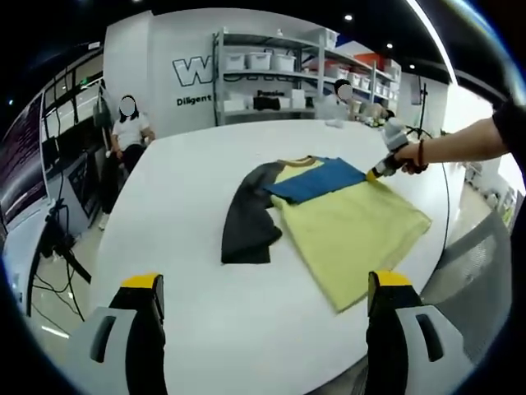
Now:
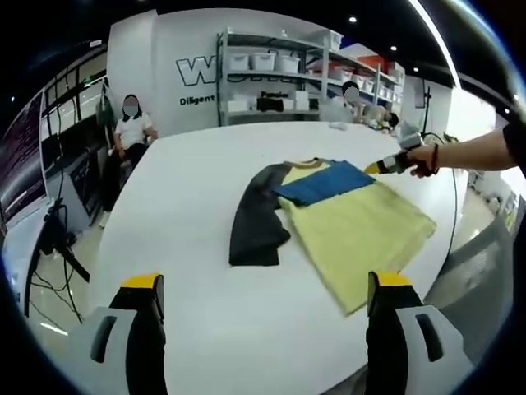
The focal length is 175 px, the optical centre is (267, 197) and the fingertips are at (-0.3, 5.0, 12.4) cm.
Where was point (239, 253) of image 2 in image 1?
[231, 251]
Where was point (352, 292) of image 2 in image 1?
[343, 290]
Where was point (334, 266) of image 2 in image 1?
[326, 263]
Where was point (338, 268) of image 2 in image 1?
[330, 265]
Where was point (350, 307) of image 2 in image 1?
[341, 304]
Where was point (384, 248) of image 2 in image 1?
[377, 245]
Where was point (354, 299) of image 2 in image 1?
[346, 296]
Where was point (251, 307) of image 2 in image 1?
[243, 305]
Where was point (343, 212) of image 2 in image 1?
[335, 210]
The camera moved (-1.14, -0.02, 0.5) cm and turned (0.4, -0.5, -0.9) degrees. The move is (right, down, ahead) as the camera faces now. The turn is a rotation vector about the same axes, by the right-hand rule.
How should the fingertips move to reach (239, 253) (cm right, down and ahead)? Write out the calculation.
Match in image 1: (231, 251)
Lens distortion: small
Without the rotation = (231, 251) rotated by (-0.4, 0.5, 0.9) degrees = (232, 252)
Parallax in x = 232 − 239 = -7 px, too small to triangulate
Depth ≈ 25.1 cm
Right of the camera ≈ -4.2 cm
Down from the camera ≈ 8.4 cm
From the fingertips = (right, down, depth) − fingertips = (-4.2, 8.4, 25.1) − (-0.3, 5.0, 12.4) = (-3.9, 3.4, 12.7) cm
Would closing now pinch that exact spot? no
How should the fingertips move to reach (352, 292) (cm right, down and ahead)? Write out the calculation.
Match in image 1: (343, 290)
Lens distortion: too large to triangulate
Depth ≈ 19.2 cm
Right of the camera ≈ 11.6 cm
Down from the camera ≈ 13.0 cm
From the fingertips = (right, down, depth) − fingertips = (11.6, 13.0, 19.2) − (-0.3, 5.0, 12.4) = (11.9, 8.0, 6.8) cm
Would closing now pinch that exact spot? no
